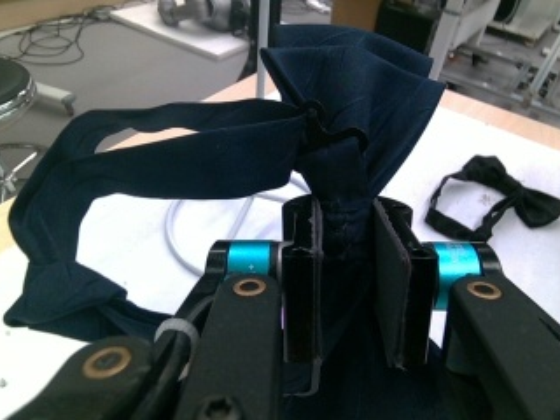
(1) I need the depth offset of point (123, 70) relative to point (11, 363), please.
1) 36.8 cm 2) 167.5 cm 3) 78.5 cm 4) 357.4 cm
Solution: 2) 167.5 cm
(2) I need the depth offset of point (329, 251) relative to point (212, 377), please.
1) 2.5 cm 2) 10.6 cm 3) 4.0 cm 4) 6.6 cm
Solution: 3) 4.0 cm
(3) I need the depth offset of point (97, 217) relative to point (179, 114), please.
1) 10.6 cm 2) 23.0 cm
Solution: 2) 23.0 cm
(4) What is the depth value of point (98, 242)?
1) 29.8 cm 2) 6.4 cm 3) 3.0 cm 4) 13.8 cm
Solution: 1) 29.8 cm
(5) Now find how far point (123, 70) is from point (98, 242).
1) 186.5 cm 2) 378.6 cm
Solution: 1) 186.5 cm
